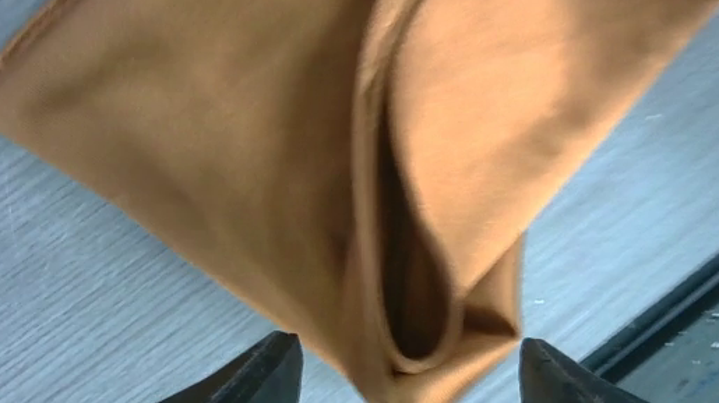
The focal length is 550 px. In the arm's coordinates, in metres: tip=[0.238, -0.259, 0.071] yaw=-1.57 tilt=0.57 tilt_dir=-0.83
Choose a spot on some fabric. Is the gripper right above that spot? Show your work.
Fabric: at (342, 122)
Spot straight below the gripper: (354, 275)
Gap right in the picture ~ 0.003 m
Gap up in the picture ~ 0.048 m
Picture right, in the arm's axes = (cos(yaw), sin(yaw)) = (cos(-1.57), sin(-1.57)) = (0.001, -1.000)
Picture up, in the arm's axes = (-sin(yaw), cos(yaw)) = (1.000, 0.001)
Move = gap right * picture right + gap up * picture up = 0.003 * (0.001, -1.000) + 0.048 * (1.000, 0.001) = (0.048, -0.003) m
Target = tip + move = (0.238, -0.259) + (0.048, -0.003) = (0.286, -0.262) m
Length of the move = sqrt(0.048**2 + (-0.003)**2) = 0.048 m
Lined up (within 0.02 m)? 0.048 >= 0.02, so no
